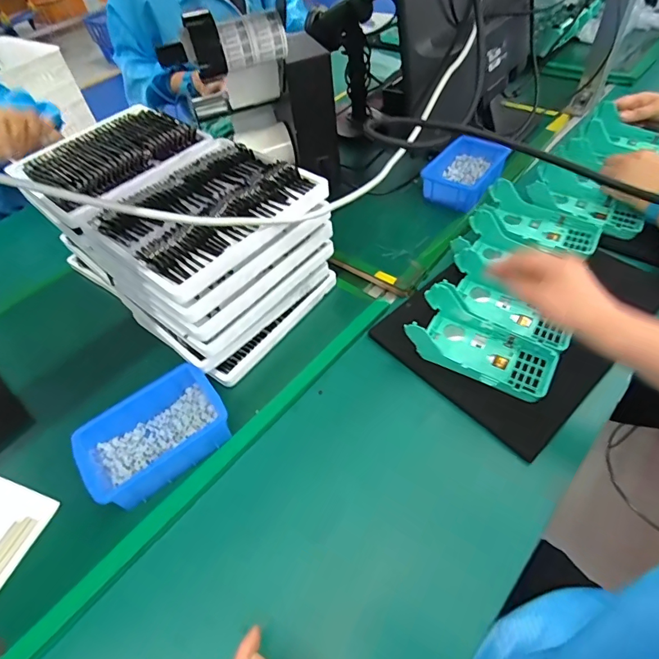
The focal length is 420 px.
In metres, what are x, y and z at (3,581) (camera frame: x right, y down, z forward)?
(-0.323, 0.249, 0.415)

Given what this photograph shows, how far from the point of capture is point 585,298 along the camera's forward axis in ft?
1.314

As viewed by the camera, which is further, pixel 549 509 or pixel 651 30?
pixel 651 30

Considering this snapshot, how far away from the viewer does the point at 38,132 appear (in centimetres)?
64.9

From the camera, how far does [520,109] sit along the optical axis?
88.3cm

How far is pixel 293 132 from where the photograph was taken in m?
0.695

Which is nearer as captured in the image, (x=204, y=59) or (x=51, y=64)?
(x=204, y=59)

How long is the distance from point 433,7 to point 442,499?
67.1 cm

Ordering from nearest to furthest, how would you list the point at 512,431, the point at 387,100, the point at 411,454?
the point at 512,431, the point at 411,454, the point at 387,100

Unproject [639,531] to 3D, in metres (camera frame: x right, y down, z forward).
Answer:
(0.785, 0.511, 1.062)

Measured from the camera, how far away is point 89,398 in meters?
0.563

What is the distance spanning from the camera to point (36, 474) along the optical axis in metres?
0.482

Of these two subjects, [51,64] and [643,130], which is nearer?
[643,130]

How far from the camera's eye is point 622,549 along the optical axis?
41.86 inches

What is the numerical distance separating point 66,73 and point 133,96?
25.04 inches

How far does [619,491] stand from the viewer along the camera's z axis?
43.41 inches

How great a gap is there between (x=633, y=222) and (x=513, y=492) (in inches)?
17.52

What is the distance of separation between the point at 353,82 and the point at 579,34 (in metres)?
0.733

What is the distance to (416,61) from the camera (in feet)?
2.015

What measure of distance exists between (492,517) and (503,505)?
0.019 meters

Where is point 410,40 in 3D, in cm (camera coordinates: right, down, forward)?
(11.5, -41.1, 59.7)

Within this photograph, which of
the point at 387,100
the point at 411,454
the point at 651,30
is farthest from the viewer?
the point at 651,30

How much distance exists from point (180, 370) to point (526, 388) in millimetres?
403
